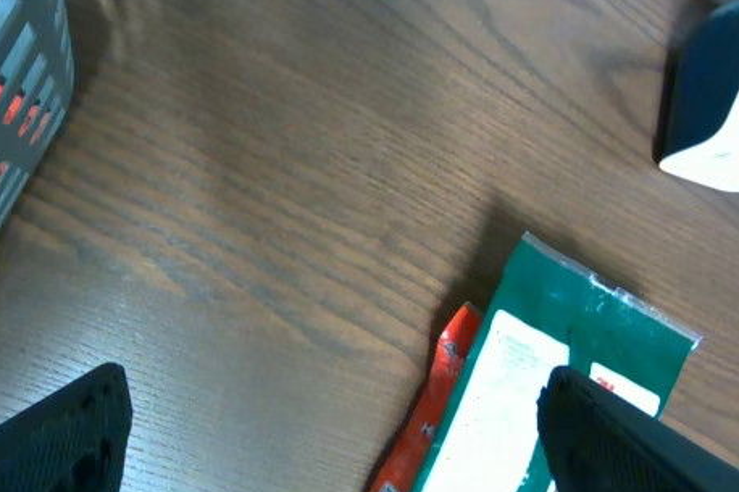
If this photo were rotated 180 degrees, would the packet @ (562, 320) end up right of centre?
No
If you read the photo like a line of Hebrew text, does the packet @ (562, 320) come before or after the middle?
Before
